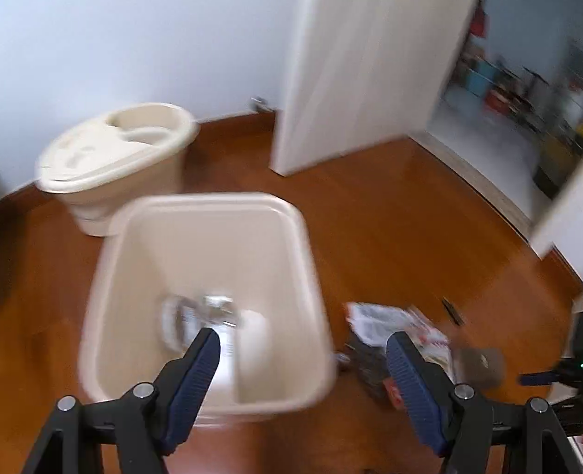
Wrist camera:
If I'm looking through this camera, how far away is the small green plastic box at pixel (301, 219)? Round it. The camera can't see the small green plastic box from here.
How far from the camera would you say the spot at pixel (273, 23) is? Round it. Approximately 67 cm.
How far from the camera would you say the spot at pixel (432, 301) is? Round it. Somewhere near 57 cm.
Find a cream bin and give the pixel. (189, 243)
